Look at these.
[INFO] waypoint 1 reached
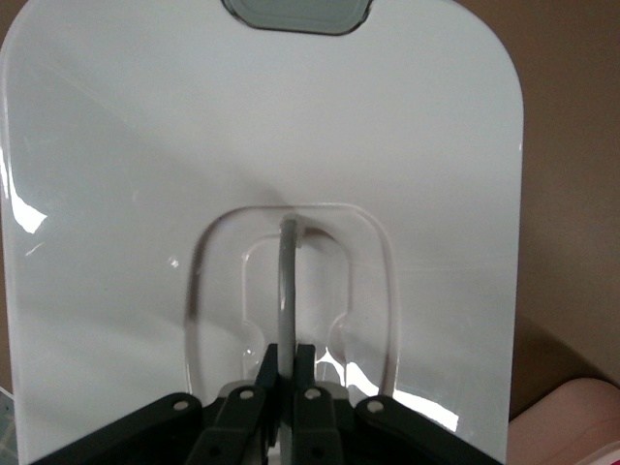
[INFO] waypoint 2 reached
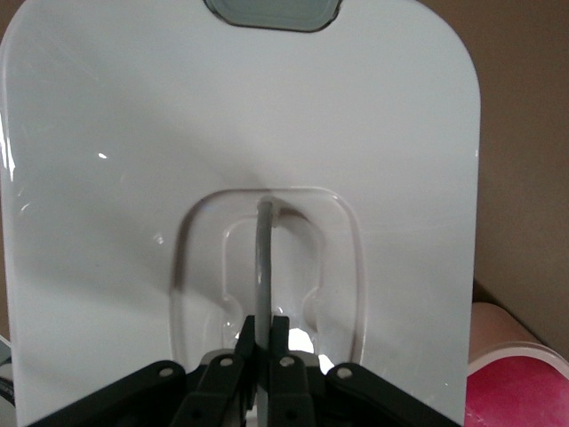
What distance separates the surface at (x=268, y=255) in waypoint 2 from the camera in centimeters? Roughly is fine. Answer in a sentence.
The camera sees the surface at (x=268, y=255) in waypoint 2 at a depth of 15 centimeters.
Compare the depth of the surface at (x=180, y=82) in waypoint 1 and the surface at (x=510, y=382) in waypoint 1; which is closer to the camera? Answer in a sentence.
Of the two, the surface at (x=180, y=82) in waypoint 1 and the surface at (x=510, y=382) in waypoint 1, the one nearest the camera is the surface at (x=180, y=82) in waypoint 1.
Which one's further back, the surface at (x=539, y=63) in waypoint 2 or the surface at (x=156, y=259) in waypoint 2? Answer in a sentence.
Comparing the surface at (x=539, y=63) in waypoint 2 with the surface at (x=156, y=259) in waypoint 2, the object at greater depth is the surface at (x=539, y=63) in waypoint 2.
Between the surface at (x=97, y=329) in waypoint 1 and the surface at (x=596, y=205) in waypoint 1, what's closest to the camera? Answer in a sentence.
The surface at (x=97, y=329) in waypoint 1 and the surface at (x=596, y=205) in waypoint 1 differ in depth, and the closer of them is the surface at (x=97, y=329) in waypoint 1.
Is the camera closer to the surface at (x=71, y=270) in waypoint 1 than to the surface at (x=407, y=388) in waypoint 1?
yes
